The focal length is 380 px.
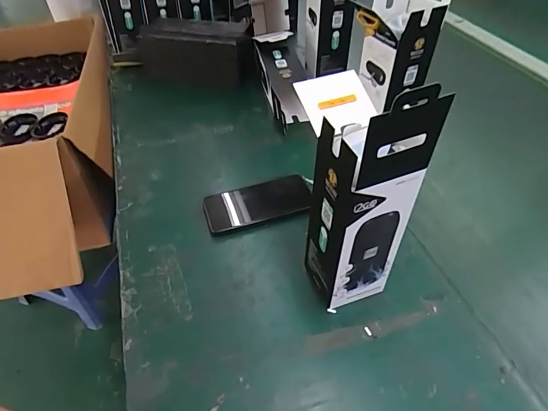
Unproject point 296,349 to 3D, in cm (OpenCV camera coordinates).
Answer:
(2.5, 16.4, 43.0)

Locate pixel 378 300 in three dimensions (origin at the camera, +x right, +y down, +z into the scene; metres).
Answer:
(0.127, 0.117, 0.467)

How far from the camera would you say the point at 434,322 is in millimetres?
448

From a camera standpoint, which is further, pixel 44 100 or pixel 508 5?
pixel 508 5

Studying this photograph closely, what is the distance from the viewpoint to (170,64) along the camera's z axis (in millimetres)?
841

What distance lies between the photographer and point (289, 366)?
0.415 meters

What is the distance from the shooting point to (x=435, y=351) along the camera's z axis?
426 millimetres

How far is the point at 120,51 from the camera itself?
91.1 centimetres

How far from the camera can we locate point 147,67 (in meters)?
0.889

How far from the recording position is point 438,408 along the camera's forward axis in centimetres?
38.8

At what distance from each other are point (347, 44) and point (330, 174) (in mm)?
557

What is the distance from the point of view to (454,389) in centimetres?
40.0

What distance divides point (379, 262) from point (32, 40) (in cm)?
138.9

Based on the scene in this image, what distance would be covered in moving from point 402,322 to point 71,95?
95.0 centimetres

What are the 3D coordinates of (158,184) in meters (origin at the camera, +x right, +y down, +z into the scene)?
(-0.197, -0.035, 0.628)

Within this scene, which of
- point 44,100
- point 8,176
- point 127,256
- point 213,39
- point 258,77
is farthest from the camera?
point 44,100

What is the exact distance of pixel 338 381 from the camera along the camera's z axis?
1.326 feet

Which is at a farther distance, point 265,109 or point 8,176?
point 265,109

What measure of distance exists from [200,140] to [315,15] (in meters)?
0.364

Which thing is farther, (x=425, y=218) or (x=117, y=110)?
(x=117, y=110)

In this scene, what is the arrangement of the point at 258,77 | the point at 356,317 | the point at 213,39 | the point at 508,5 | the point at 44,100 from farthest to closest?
the point at 508,5
the point at 44,100
the point at 258,77
the point at 213,39
the point at 356,317

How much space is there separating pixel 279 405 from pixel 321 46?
71.4cm

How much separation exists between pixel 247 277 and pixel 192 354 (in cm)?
12.4
